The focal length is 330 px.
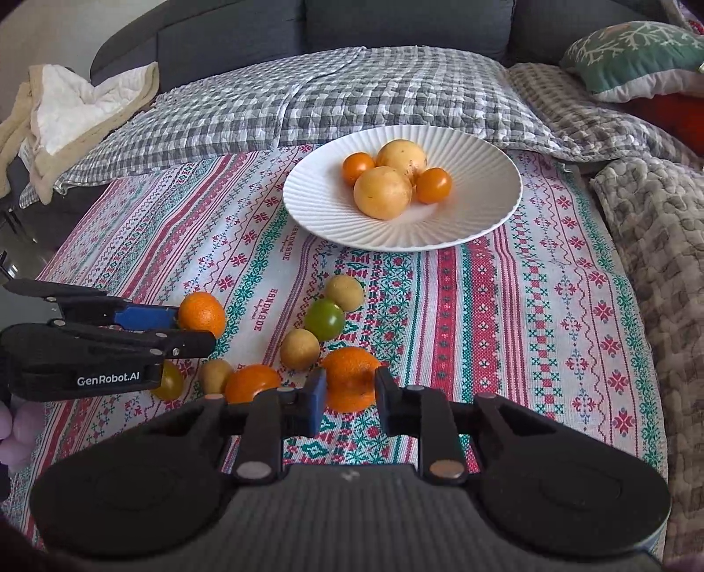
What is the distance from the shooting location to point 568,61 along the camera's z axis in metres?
0.43

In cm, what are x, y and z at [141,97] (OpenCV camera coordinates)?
(-73.3, -71.3, 81.9)

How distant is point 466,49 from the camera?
0.59m

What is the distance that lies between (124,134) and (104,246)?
1.352 ft

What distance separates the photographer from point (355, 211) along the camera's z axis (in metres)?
0.29

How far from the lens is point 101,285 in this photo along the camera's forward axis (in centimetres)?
30.9

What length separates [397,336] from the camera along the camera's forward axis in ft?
0.70

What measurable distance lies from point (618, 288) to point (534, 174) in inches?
7.13

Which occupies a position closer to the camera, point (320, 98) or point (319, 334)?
point (319, 334)

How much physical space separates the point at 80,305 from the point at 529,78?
0.80m

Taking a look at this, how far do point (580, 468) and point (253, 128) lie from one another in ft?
1.60

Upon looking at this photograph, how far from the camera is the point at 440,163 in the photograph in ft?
1.01

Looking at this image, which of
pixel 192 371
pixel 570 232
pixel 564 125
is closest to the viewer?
pixel 192 371

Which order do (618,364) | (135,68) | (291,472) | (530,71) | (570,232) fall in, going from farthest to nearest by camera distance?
(135,68), (530,71), (570,232), (618,364), (291,472)

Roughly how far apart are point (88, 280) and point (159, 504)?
1.345ft

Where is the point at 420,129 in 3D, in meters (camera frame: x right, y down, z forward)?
(0.080, -0.190, 0.326)

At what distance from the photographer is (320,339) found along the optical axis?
0.21 meters

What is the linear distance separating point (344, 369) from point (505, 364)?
10.7 centimetres

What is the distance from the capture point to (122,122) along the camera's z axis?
2.540ft

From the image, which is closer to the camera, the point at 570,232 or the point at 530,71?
the point at 570,232

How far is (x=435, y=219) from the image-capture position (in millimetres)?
267

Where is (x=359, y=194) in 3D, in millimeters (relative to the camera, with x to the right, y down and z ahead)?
(9, -89, 270)

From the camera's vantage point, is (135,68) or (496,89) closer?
(496,89)
